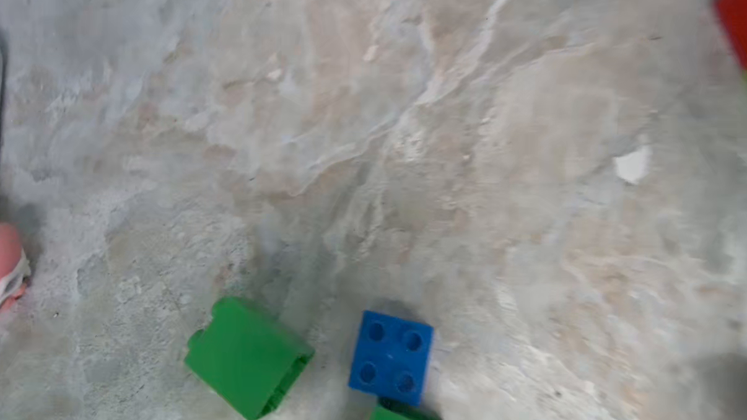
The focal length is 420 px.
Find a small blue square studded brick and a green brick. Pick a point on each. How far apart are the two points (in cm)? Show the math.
Small blue square studded brick: pixel (390, 361), depth: about 17.8 cm
Green brick: pixel (246, 356), depth: about 17.2 cm
Gap in the image plane: about 6.0 cm
Depth gap = 17.8 - 17.2 = 0.6 cm
Straight-line distance = sqrt(gap in the image plane^2 + depth gap^2) = sqrt(6.0^2 + 0.6^2) = 6.0 cm
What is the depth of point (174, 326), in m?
0.21
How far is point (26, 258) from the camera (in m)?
0.22
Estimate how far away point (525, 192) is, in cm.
20.6
